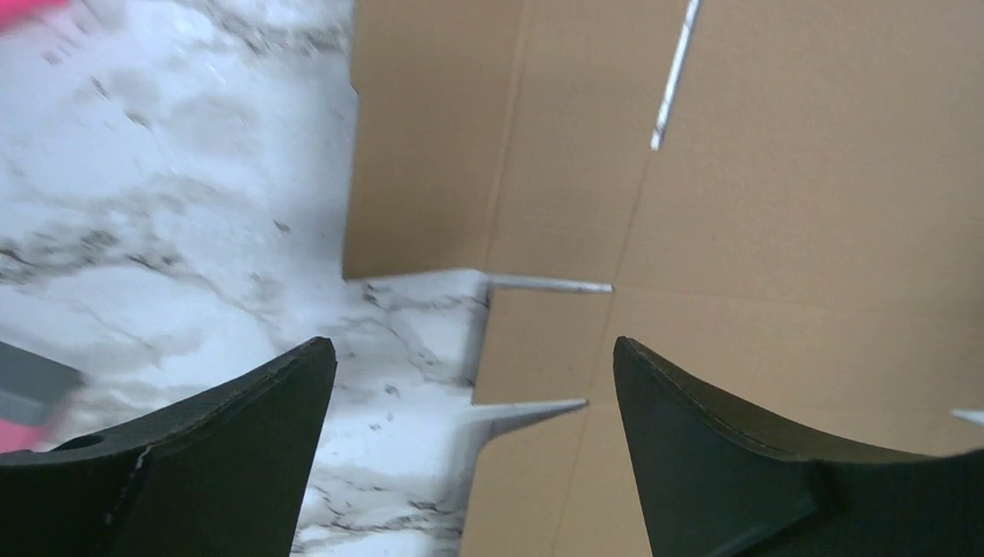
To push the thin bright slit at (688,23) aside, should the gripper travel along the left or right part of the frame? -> right
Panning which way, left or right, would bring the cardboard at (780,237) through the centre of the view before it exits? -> right
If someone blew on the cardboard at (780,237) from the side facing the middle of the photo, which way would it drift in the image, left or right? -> right
